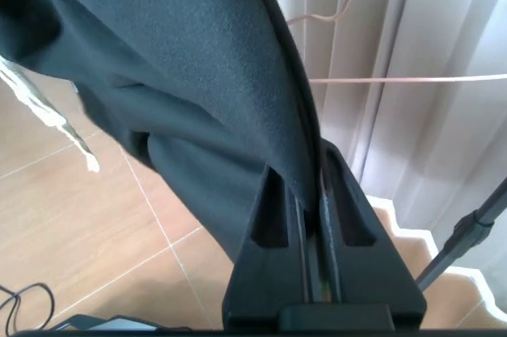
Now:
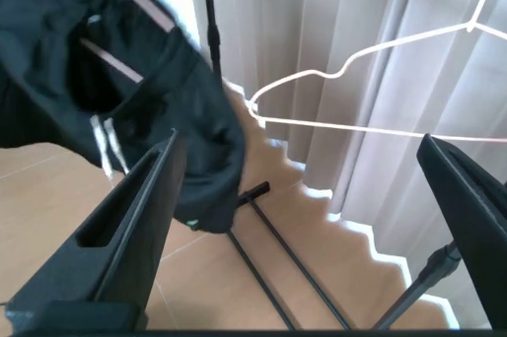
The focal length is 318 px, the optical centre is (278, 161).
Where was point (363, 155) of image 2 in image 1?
[383, 122]
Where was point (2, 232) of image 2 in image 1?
[30, 217]
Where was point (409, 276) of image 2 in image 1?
[435, 248]
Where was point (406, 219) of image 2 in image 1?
[432, 188]
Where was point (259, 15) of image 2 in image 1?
out of view
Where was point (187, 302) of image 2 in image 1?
[209, 279]
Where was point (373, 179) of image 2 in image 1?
[394, 148]
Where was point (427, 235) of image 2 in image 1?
[453, 205]
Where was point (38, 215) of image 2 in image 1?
[63, 200]
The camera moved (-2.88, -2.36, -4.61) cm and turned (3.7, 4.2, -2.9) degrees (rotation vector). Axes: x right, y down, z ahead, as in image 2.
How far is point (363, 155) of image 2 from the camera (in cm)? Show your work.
Same point in image 1: (383, 122)
Lens distortion: small
Corrected for the turn = (383, 122) rotated by (-3.7, -4.2, 2.9) degrees = (359, 148)
Shift in y = 148 - 155 = -7 px, too small to triangulate
Depth ≈ 118.2 cm
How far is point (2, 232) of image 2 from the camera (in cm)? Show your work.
Same point in image 1: (30, 217)
Lens distortion: too large to triangulate
Depth ≈ 128.0 cm
